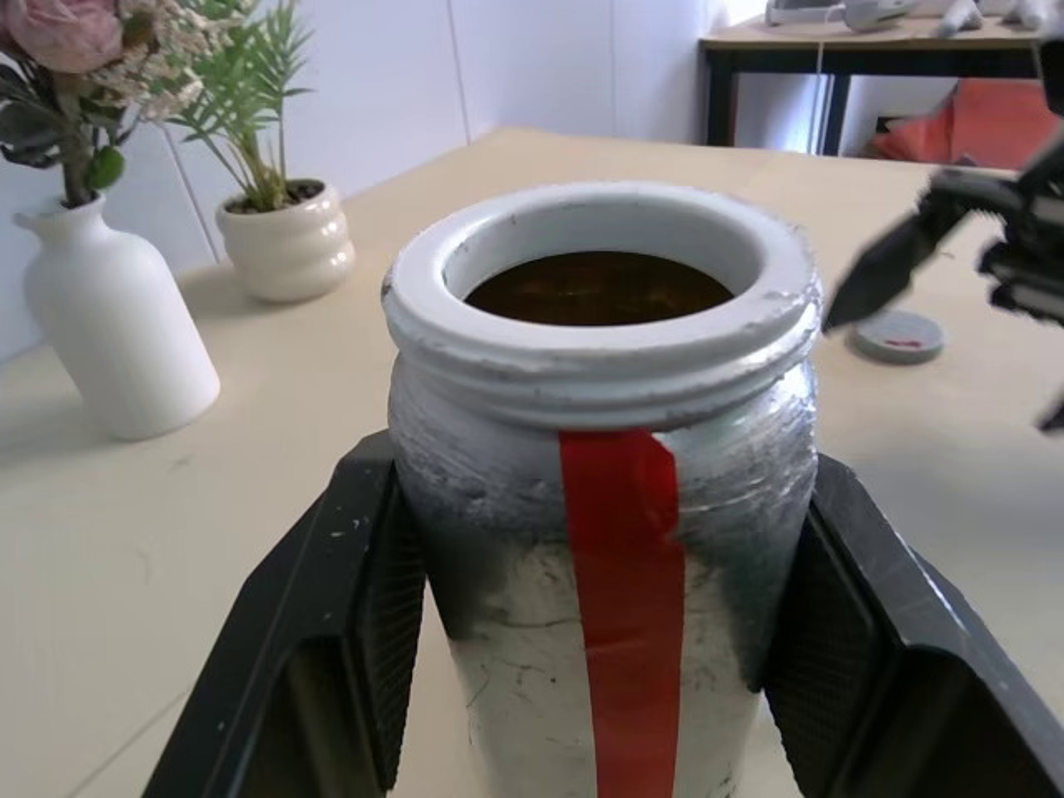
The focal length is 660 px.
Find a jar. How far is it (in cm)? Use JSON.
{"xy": [607, 477], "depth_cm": 5.6}
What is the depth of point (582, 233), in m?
0.077
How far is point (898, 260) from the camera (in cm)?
24.7
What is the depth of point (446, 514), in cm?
6.5
